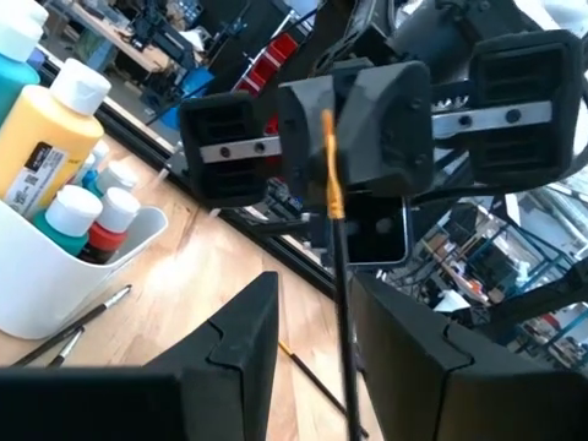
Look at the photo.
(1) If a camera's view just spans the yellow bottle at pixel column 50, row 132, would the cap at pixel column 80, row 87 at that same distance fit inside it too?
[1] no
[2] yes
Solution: 2
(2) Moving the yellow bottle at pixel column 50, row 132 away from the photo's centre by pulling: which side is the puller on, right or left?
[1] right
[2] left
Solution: 2
